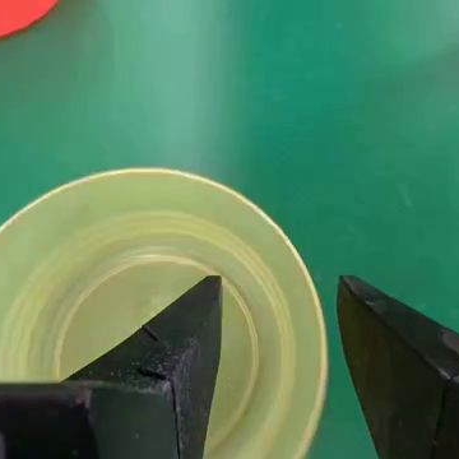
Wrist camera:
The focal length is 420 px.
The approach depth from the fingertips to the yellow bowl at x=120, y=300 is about 4.6 centimeters.
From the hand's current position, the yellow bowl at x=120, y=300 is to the left.
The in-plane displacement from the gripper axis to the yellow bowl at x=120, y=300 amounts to 6.0 centimeters left and 2.6 centimeters down.
